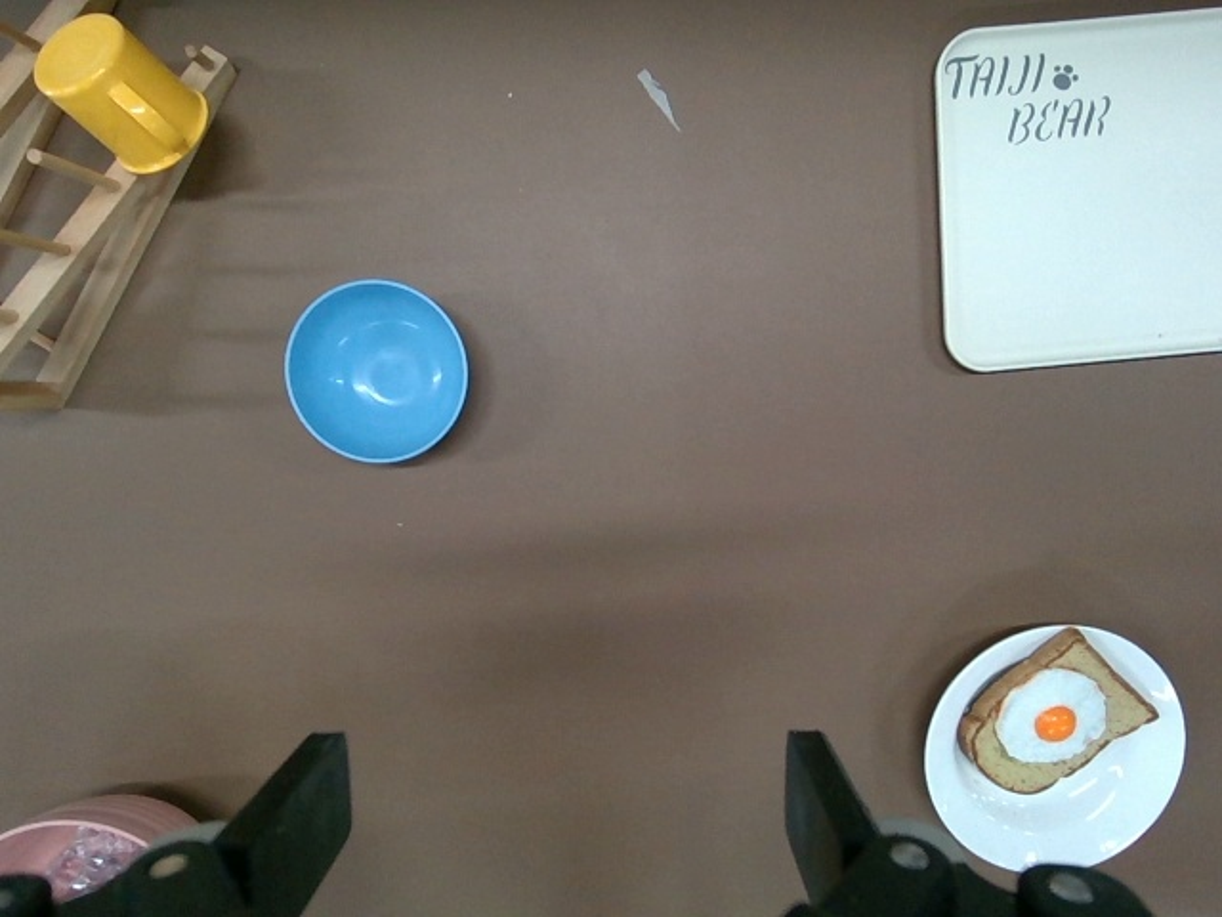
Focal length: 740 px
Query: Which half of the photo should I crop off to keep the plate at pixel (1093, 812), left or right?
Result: left
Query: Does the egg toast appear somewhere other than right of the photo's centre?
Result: no
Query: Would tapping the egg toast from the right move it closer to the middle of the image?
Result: yes
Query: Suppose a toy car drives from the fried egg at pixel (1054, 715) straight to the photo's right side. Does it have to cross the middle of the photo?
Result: no
